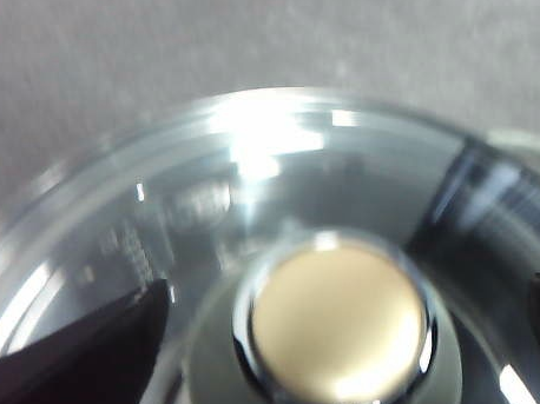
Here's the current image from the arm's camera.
remaining stroke from the jaw tips to the lid located at (189, 199) (mm)	86
the lid located at (189, 199) horizontal offset from tool tip (mm; count left as positive)	65
